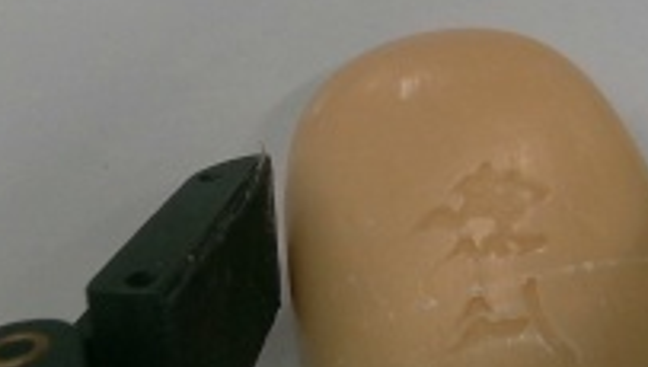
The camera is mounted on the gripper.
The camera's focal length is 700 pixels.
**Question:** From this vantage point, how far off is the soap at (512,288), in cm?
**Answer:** 7.8

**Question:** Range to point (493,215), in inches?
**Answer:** 3.2

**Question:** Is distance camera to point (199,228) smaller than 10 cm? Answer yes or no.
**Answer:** yes

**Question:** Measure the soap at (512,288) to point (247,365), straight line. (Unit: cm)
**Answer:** 3.4

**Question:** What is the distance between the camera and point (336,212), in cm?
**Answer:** 8.8

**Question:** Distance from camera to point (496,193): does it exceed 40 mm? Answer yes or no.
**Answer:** yes

